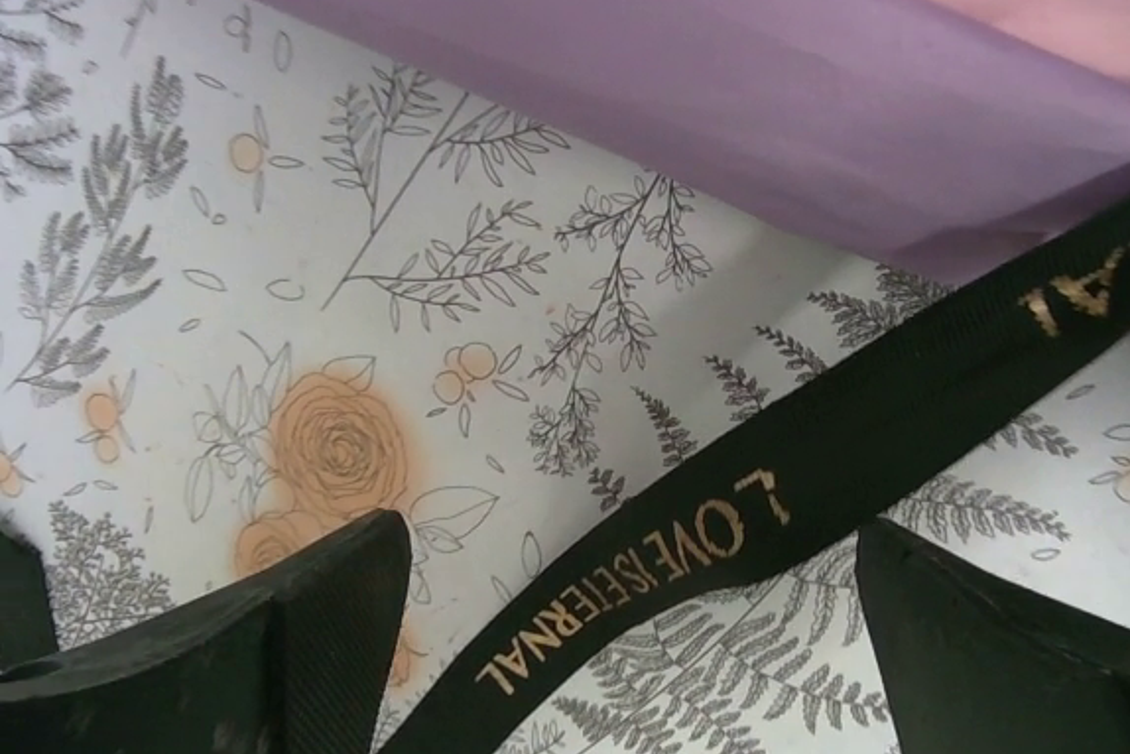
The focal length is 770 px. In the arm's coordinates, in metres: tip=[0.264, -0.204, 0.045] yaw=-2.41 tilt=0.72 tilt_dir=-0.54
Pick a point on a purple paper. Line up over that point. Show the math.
Purple paper: pixel (833, 105)
Going straight down, the gripper lands at: (657, 497)
Offset right in the picture ≈ 0.036 m
Offset up in the picture ≈ 0.073 m
Picture right, in the arm's axes = (cos(yaw), sin(yaw)) = (cos(-2.41), sin(-2.41)) = (-0.744, -0.668)
Picture up, in the arm's axes = (-sin(yaw), cos(yaw)) = (0.668, -0.744)
Move = offset right × picture right + offset up × picture up = 0.036 × (-0.744, -0.668) + 0.073 × (0.668, -0.744) = (0.022, -0.078) m
New position = tip + move = (0.264, -0.204) + (0.022, -0.078) = (0.286, -0.282) m
Length of the move = √(0.022² + (-0.078)²) = 0.081 m
Lined up before the move (within 0.02 m)? 0.081 ≥ 0.02, so no
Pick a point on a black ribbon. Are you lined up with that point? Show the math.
Black ribbon: pixel (1091, 272)
Going straight down, the gripper lands at: (657, 497)
Offset right in the picture ≈ 0.071 m
Offset up in the picture ≈ 0.048 m
Picture right, in the arm's axes = (cos(yaw), sin(yaw)) = (cos(-2.41), sin(-2.41)) = (-0.744, -0.668)
Picture up, in the arm's axes = (-sin(yaw), cos(yaw)) = (0.668, -0.744)
Move = offset right × picture right + offset up × picture up = 0.071 × (-0.744, -0.668) + 0.048 × (0.668, -0.744) = (-0.021, -0.083) m
New position = tip + move = (0.264, -0.204) + (-0.021, -0.083) = (0.243, -0.287) m
Length of the move = √((-0.021)² + (-0.083)²) = 0.086 m
Lined up (within 0.02 m)? 0.086 ≥ 0.02, so no
